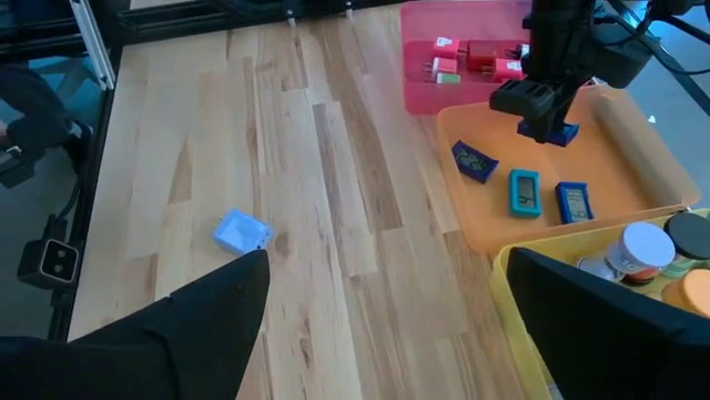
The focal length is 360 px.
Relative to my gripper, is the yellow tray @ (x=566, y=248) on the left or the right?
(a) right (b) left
a
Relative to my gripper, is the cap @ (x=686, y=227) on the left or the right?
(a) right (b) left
a
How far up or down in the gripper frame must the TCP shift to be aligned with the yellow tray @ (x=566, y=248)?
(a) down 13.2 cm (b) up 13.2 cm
a
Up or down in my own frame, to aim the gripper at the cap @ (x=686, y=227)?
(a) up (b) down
b
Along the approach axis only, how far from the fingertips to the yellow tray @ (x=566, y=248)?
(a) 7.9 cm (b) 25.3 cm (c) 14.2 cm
b
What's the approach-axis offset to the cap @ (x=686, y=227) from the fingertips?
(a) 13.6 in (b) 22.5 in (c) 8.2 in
c
